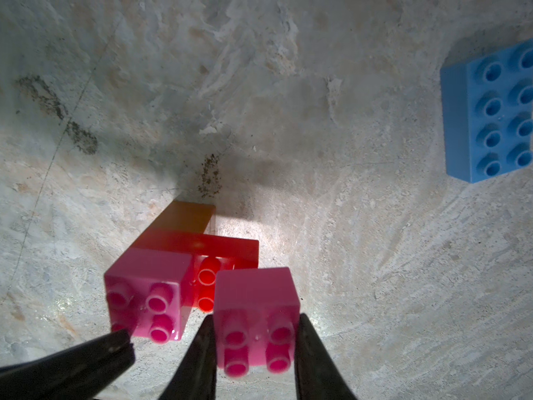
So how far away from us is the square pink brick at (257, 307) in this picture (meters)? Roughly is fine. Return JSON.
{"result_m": 0.08}
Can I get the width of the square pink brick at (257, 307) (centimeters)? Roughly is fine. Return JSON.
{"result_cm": 3}
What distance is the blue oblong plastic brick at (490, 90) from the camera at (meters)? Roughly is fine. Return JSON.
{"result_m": 0.12}
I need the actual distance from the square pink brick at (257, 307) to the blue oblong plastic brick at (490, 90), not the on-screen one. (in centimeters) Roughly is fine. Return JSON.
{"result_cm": 15}
